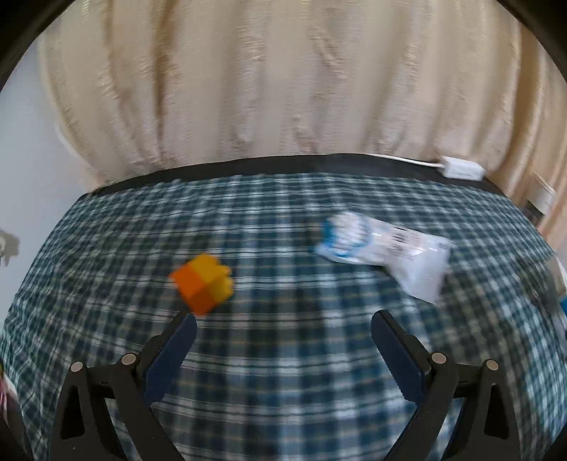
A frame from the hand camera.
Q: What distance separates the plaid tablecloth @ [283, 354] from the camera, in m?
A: 0.153 m
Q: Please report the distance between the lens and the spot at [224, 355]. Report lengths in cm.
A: 15.0 cm
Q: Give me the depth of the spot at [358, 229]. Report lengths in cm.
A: 19.0 cm
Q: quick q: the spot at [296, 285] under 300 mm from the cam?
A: yes
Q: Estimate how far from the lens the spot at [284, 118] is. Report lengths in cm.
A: 35.0 cm
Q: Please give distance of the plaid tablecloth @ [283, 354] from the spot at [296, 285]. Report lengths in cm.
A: 6.7 cm
